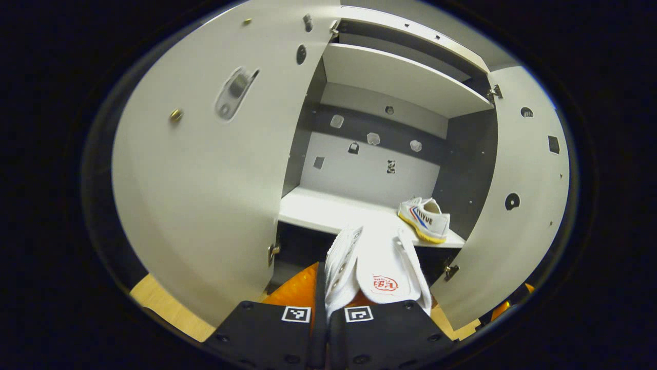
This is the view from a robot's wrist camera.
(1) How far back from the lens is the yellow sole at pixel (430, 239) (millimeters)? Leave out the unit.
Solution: 260
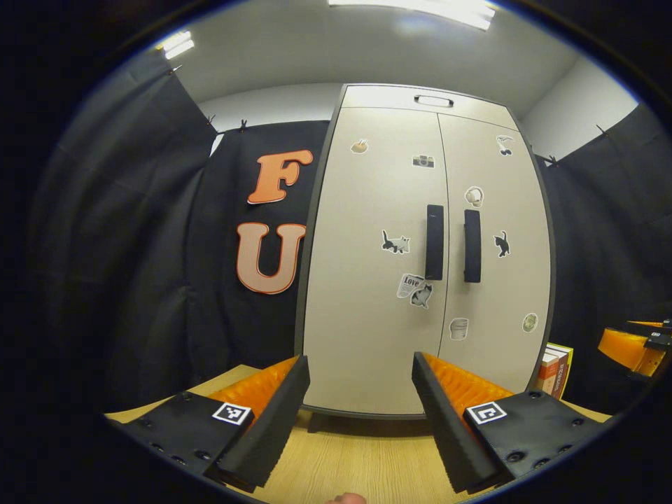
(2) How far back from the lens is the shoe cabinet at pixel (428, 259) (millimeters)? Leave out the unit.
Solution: 361
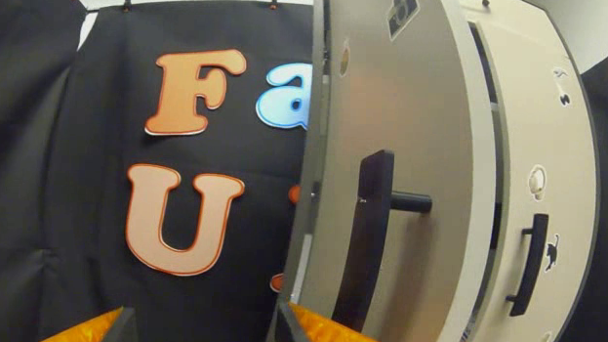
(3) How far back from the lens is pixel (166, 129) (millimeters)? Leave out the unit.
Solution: 854
